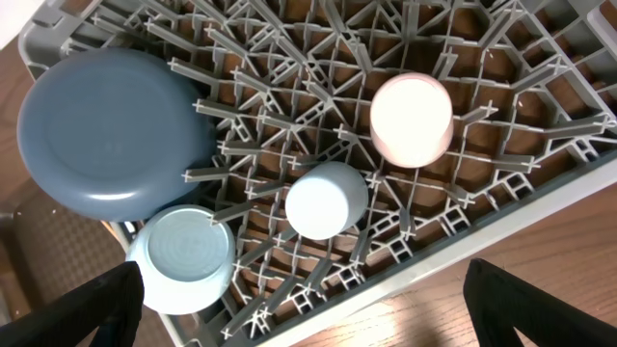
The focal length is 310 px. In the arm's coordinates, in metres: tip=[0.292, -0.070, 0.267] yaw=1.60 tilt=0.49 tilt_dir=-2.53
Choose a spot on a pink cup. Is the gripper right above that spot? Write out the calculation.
Pink cup: at (412, 120)
Spot straight below the gripper: (373, 197)
Offset right in the picture ≈ 0.035 m
Offset up in the picture ≈ 0.069 m
Picture right, in the arm's axes = (cos(yaw), sin(yaw)) = (cos(1.60), sin(1.60)) = (-0.029, 1.000)
Picture up, in the arm's axes = (-sin(yaw), cos(yaw)) = (-1.000, -0.029)
Move = offset right × picture right + offset up × picture up = 0.035 × (-0.029, 1.000) + 0.069 × (-1.000, -0.029) = (-0.070, 0.033) m
Goal = tip + move = (0.292, -0.070) + (-0.070, 0.033) = (0.222, -0.037) m
Length of the move = √((-0.070)² + 0.033²) = 0.077 m
Lined up (within 0.02 m)? 0.077 ≥ 0.02, so no
